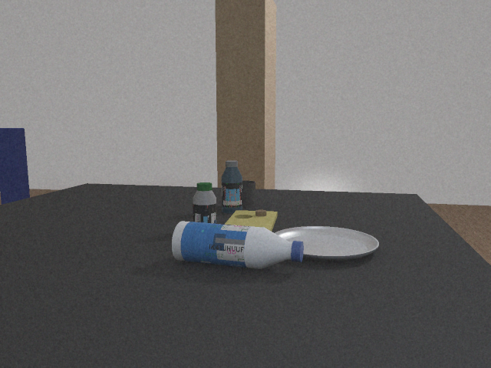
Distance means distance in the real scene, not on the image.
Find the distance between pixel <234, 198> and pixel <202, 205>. about 7.6 inches
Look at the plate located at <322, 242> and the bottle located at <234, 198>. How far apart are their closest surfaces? about 9.2 inches
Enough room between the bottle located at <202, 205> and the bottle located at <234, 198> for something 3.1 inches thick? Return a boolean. true
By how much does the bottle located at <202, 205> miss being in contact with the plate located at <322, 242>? about 5.2 inches
